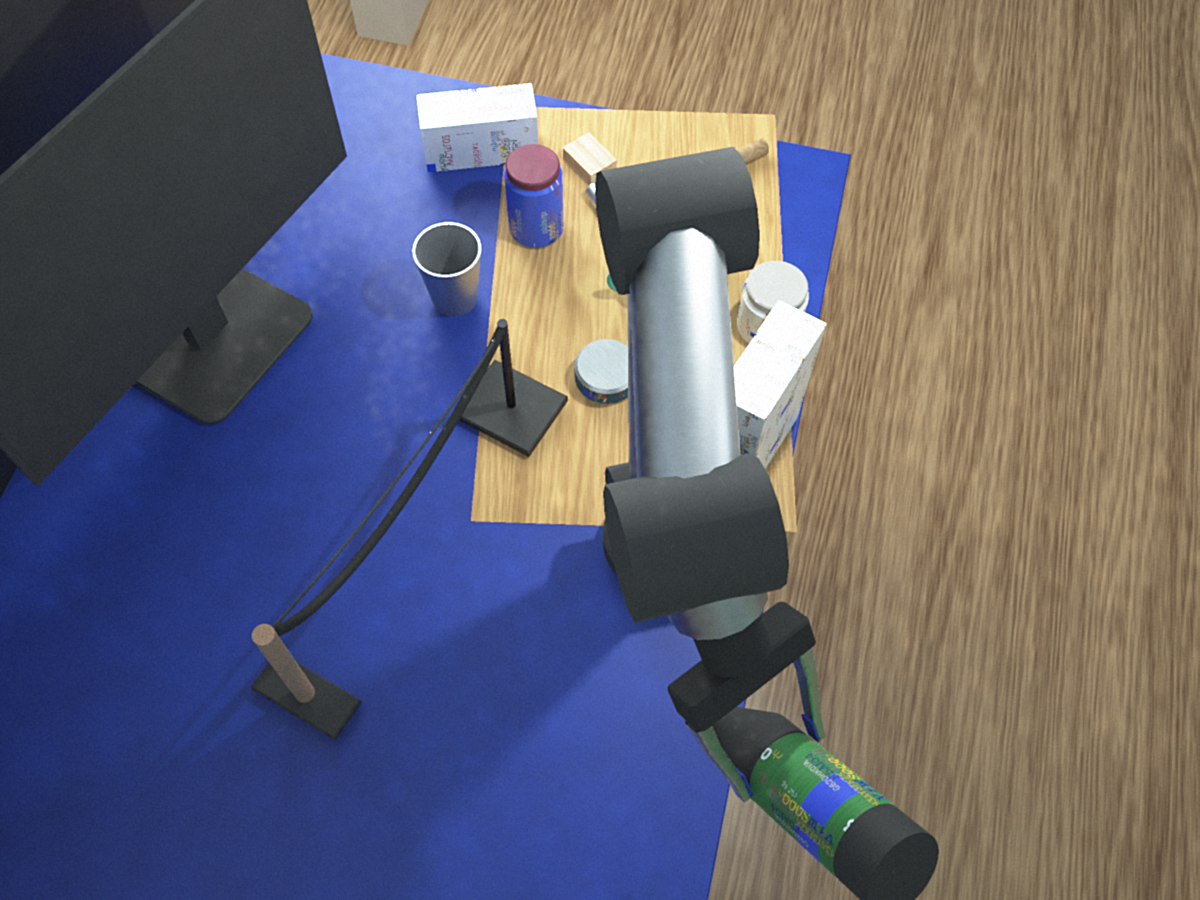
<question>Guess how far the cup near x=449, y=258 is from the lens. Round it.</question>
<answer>About 5 feet.</answer>
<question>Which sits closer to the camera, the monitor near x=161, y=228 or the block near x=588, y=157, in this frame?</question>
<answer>The monitor.</answer>
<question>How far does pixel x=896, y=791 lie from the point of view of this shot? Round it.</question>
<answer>About 6 feet.</answer>
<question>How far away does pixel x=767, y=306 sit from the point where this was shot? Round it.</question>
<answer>About 5 feet.</answer>
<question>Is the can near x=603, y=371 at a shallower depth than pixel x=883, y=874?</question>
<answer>Nope.</answer>
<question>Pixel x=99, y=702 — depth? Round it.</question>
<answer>About 4 feet.</answer>
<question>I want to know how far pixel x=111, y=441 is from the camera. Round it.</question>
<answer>About 5 feet.</answer>
